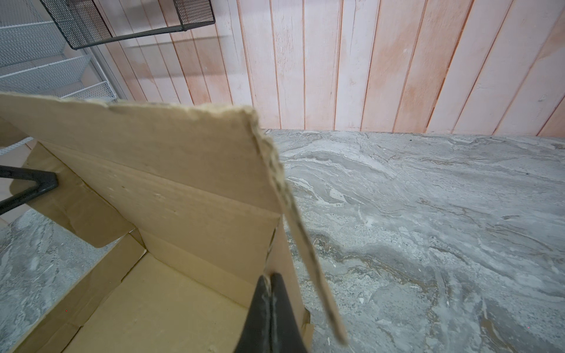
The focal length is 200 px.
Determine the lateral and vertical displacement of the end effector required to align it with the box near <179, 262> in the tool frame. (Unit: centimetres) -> left by 11.8 cm, then down by 13.6 cm
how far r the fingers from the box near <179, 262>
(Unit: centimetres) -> 22.1 cm
